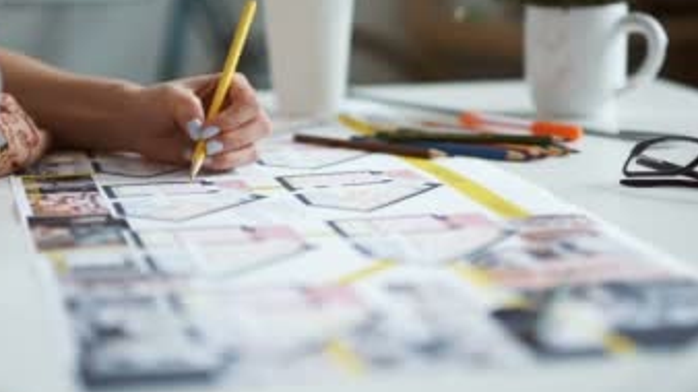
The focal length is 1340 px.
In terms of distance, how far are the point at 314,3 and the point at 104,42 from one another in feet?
7.66

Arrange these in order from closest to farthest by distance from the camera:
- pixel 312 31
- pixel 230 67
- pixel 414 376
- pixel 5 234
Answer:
pixel 414 376 → pixel 5 234 → pixel 230 67 → pixel 312 31

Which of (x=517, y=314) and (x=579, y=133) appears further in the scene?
(x=579, y=133)

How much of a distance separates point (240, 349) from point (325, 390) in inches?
2.5

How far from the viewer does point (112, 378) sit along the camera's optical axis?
0.62 metres

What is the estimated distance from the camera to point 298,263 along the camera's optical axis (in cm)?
82

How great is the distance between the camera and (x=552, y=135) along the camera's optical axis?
1241 mm

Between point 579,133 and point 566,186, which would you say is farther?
point 579,133

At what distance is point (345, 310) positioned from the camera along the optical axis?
0.72 metres

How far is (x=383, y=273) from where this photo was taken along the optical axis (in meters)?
0.79

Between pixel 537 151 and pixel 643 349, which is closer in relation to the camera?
pixel 643 349

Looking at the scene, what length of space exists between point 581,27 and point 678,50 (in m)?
2.22

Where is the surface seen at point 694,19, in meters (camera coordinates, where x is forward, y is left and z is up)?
(3.12, -0.80, 0.41)

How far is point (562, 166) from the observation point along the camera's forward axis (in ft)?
3.67

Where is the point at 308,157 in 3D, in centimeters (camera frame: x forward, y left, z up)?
(116, 3, 3)

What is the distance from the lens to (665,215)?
0.94m

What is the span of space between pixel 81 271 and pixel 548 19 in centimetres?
67

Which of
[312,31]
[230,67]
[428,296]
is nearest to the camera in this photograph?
[428,296]

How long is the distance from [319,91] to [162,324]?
72cm

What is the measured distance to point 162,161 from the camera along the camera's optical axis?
1127 millimetres

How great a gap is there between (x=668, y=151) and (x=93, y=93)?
50 cm

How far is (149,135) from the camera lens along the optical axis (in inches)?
44.3

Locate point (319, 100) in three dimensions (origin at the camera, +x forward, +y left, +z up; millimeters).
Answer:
(1391, 31, 99)
